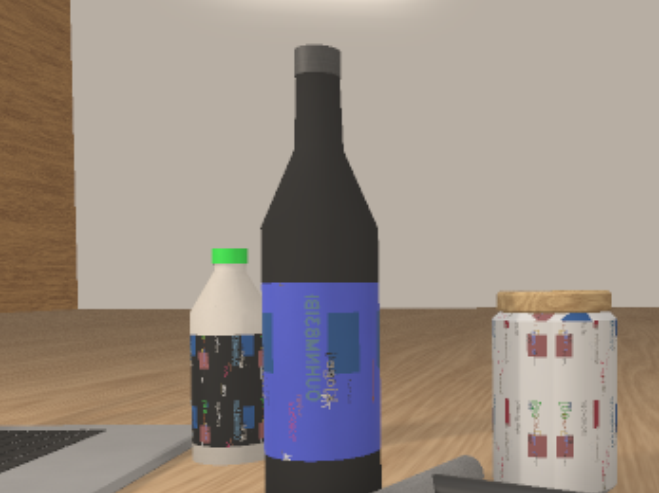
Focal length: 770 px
What is the depth value of the bottle at <320, 317>? Measure in cm.
47.6
Can you tell how much farther the camera is from point <217, 406> than from point <350, 365>? Measure in cm.
17.3
Would you say point <519, 355> or point <35, 435> is farther from the camera?
point <35, 435>
Out of the jar at <555, 389> and point <232, 336>, which is closer in?
jar at <555, 389>
What's the camera's distance to point <297, 412>? Measure in cm.
47.6
How far from point <297, 412> is the jar at <555, 389>? Measure in cm.
16.8
